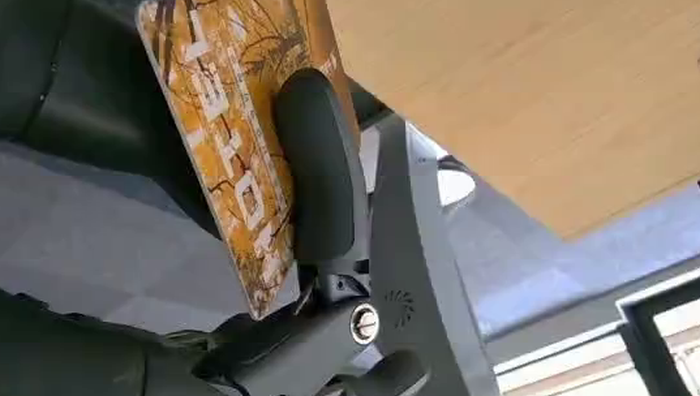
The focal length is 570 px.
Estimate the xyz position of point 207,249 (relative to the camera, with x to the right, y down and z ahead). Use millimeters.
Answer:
(-471, 171, 1840)

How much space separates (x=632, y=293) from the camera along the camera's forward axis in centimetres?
301.9

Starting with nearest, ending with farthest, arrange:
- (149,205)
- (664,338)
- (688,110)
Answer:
1. (688,110)
2. (149,205)
3. (664,338)

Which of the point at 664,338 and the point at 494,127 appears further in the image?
the point at 664,338

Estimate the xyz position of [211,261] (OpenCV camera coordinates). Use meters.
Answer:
(-0.475, 0.218, 1.907)

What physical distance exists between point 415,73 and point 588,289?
2.962 metres

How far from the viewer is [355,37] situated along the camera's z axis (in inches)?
11.55

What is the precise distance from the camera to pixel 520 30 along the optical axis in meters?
0.318

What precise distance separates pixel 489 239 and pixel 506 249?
0.496ft

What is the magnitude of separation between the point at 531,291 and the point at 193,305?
5.367 feet

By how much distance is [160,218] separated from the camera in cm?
164.1

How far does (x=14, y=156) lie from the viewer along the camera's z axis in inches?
50.85

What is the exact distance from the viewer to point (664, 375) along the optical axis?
3.042m

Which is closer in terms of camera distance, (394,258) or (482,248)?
(394,258)

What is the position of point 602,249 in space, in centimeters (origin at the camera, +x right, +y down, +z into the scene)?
(112.2, 23.2, 255.1)

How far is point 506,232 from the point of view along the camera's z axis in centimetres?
222.2

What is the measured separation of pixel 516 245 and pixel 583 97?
2.038m

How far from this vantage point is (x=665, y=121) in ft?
1.417

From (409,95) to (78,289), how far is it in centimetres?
181.9

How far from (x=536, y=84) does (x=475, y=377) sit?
95.2 cm

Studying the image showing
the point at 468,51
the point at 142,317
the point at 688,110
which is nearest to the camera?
the point at 468,51

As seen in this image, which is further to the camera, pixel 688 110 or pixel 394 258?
pixel 394 258

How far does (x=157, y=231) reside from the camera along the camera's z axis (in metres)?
1.685
